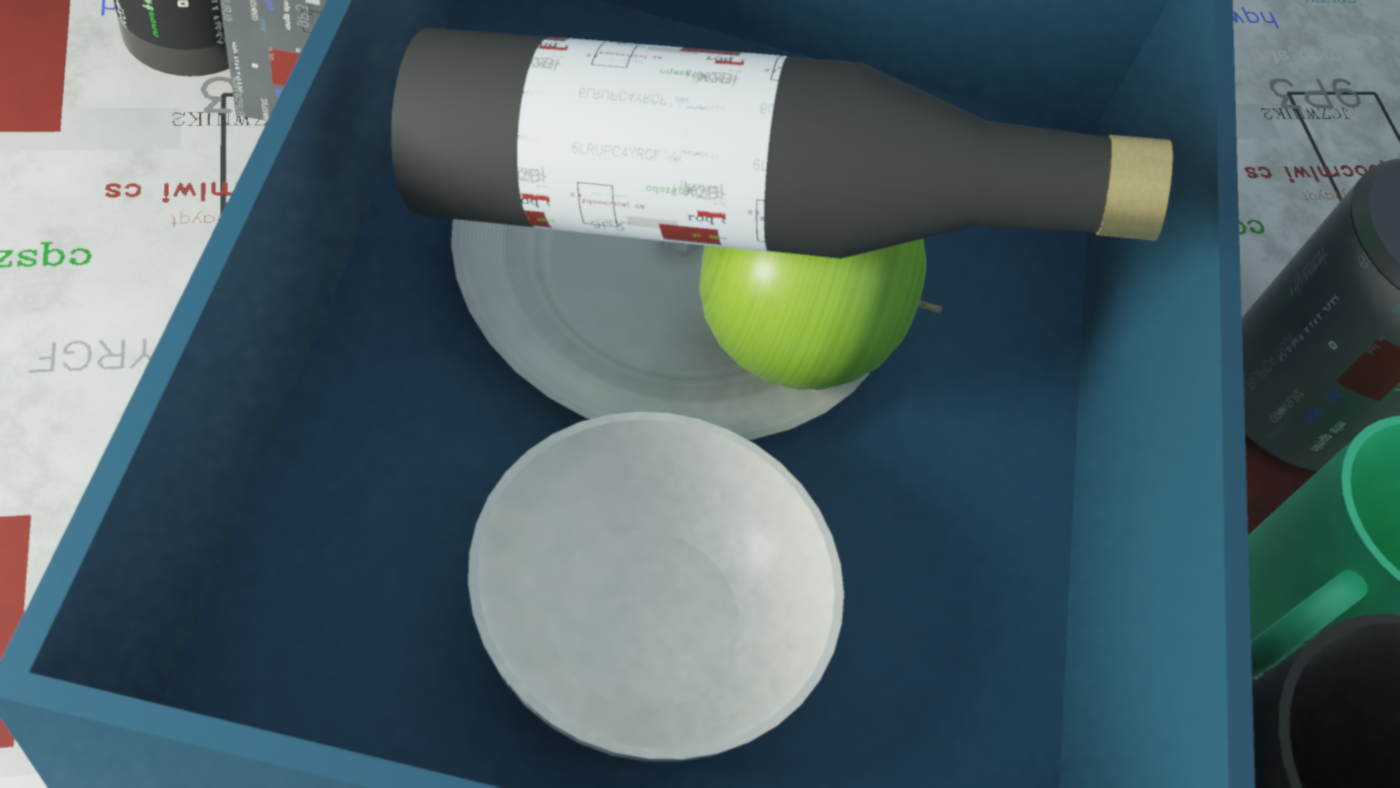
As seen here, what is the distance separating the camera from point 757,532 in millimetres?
496

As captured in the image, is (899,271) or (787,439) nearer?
(899,271)

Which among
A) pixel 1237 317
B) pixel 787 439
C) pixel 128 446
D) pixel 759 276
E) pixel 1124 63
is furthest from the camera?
pixel 1124 63

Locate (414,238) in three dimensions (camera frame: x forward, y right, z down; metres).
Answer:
(0.555, -0.109, -0.060)

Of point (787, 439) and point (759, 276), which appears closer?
point (759, 276)

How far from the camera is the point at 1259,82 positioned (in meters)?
0.694

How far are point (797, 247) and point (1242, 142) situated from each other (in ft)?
1.066

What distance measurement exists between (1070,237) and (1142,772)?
0.870 ft

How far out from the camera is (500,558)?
0.469 metres

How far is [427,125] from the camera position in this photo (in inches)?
17.25

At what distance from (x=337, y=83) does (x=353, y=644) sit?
0.180 metres

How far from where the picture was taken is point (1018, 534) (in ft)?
1.746

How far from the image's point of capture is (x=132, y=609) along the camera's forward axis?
392 mm

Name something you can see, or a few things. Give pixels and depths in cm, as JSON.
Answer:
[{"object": "bottle", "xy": [738, 150], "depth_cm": 42.4}]

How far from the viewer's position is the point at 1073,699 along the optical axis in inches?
19.29

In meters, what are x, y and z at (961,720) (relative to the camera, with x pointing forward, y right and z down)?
(0.489, 0.088, 0.110)

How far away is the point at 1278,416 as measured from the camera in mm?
556
